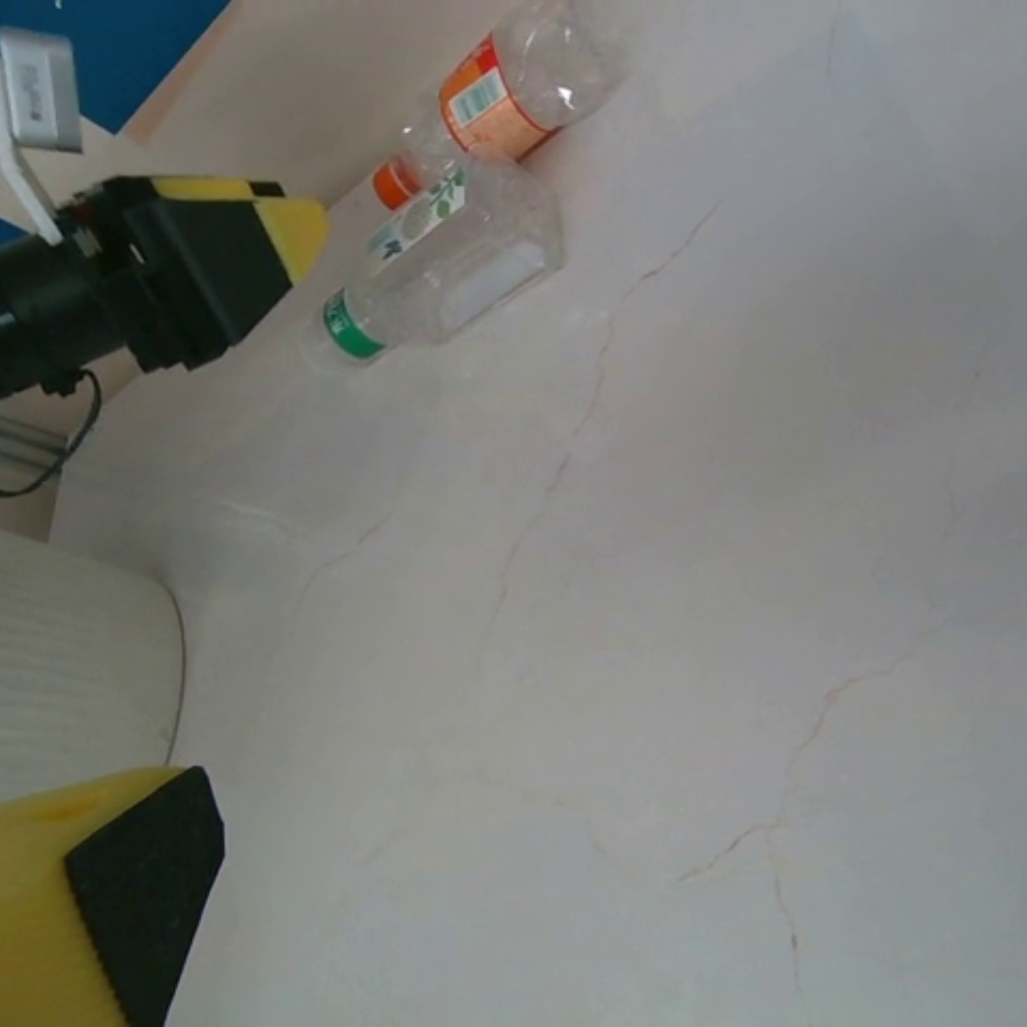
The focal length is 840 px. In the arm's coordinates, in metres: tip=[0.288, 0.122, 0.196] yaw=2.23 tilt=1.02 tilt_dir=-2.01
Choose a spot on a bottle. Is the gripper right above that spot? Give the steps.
Bottle: at (546, 65)
Where the gripper would land: (1020, 845)
Offset right in the picture ~ -0.150 m
Offset up in the picture ~ 0.362 m
Picture right, in the arm's axes = (cos(yaw), sin(yaw)) = (cos(2.23), sin(2.23)) = (-0.612, 0.790)
Picture up, in the arm's axes = (-sin(yaw), cos(yaw)) = (-0.790, -0.612)
Move = offset right * picture right + offset up * picture up = -0.150 * (-0.612, 0.790) + 0.362 * (-0.790, -0.612) = (-0.194, -0.340) m
New position = tip + move = (0.288, 0.122) + (-0.194, -0.340) = (0.094, -0.218) m
Length of the move = sqrt((-0.194)**2 + (-0.340)**2) = 0.391 m
Lined up (within 0.02 m)? 0.391 >= 0.02, so no
